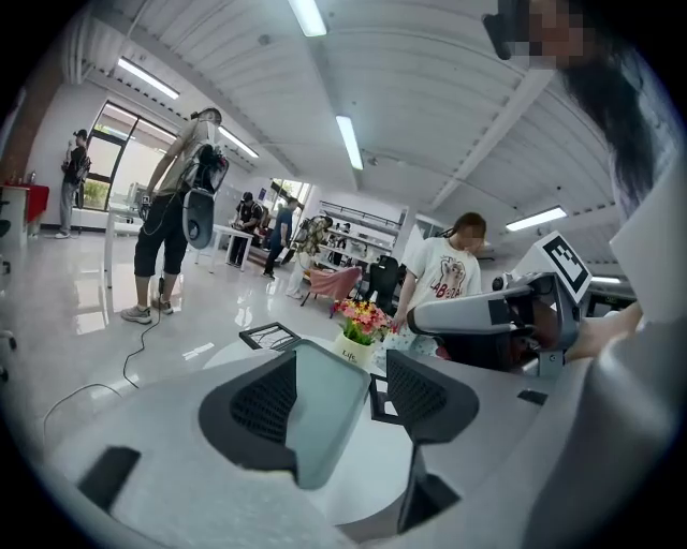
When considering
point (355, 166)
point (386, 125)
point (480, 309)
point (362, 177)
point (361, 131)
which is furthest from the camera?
point (362, 177)

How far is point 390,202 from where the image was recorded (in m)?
3.743

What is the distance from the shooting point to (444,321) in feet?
0.382

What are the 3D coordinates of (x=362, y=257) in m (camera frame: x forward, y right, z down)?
(3.540, 0.414, -0.331)

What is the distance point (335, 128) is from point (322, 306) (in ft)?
9.722

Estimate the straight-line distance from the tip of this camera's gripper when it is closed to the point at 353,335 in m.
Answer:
0.381

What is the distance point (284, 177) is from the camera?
4202 millimetres

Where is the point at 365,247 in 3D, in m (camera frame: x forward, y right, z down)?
(3.575, 0.492, -0.577)

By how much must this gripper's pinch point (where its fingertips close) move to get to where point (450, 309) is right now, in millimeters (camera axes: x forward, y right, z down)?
(7, 79, -24)

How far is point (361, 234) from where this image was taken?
142.38 inches

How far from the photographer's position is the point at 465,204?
2.782 metres

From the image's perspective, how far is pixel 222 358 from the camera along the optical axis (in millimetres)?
293

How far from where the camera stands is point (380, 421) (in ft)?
0.886

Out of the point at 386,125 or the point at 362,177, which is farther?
the point at 362,177

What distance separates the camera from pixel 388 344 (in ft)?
3.270

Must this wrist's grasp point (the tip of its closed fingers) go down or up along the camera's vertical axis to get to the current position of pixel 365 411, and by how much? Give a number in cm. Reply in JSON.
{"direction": "down", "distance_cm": 25.3}

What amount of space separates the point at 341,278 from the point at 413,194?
9.029 feet

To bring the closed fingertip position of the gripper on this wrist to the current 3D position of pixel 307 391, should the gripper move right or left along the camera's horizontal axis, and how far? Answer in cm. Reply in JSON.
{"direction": "left", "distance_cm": 8.5}

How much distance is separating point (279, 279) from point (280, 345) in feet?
10.379

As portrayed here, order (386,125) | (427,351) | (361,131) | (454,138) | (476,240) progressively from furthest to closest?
(361,131)
(386,125)
(454,138)
(427,351)
(476,240)

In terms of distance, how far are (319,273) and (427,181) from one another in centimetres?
267.4

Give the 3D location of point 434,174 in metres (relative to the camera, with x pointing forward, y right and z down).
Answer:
(2.366, 1.589, -1.734)

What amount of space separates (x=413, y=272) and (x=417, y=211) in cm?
328.6

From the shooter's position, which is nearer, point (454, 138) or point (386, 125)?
point (454, 138)

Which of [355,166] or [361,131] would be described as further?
[355,166]

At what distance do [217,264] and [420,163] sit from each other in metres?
4.130

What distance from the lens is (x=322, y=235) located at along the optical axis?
2.407 metres
